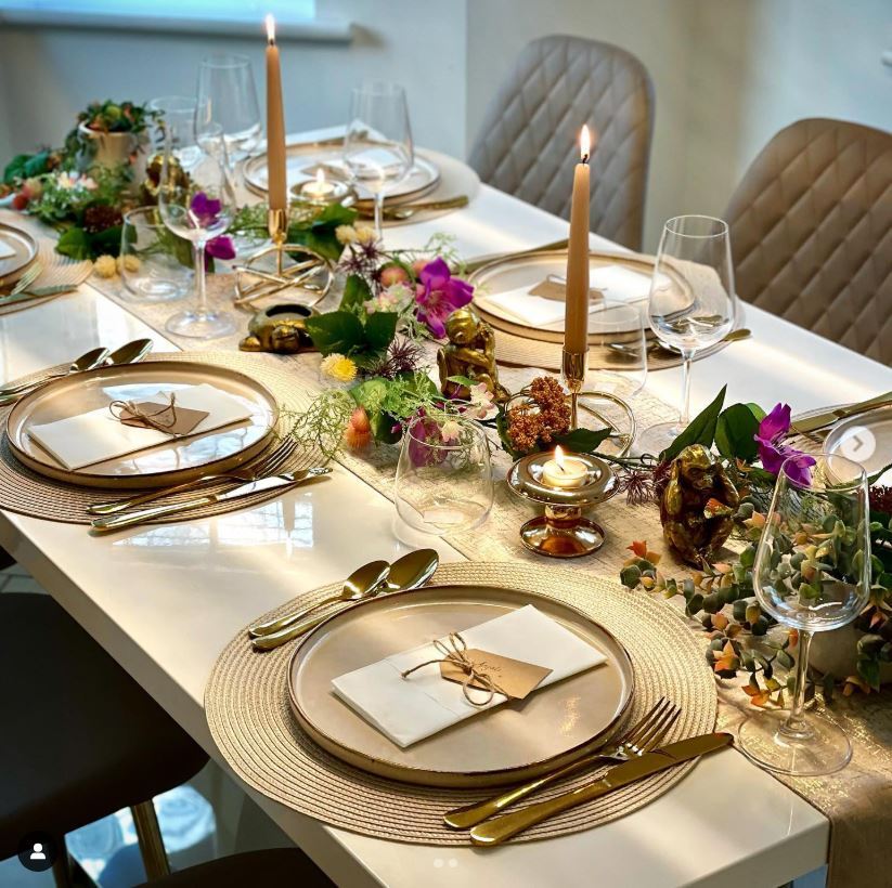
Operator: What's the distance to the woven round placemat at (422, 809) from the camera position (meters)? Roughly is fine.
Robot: 1.38
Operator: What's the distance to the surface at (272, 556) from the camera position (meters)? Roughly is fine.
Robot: 1.71
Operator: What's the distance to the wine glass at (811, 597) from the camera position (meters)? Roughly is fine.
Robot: 1.40
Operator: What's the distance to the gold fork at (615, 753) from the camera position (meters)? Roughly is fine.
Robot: 1.43
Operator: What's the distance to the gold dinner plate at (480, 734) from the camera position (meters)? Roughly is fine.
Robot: 1.44
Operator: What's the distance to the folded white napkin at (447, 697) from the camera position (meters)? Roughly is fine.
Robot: 1.47
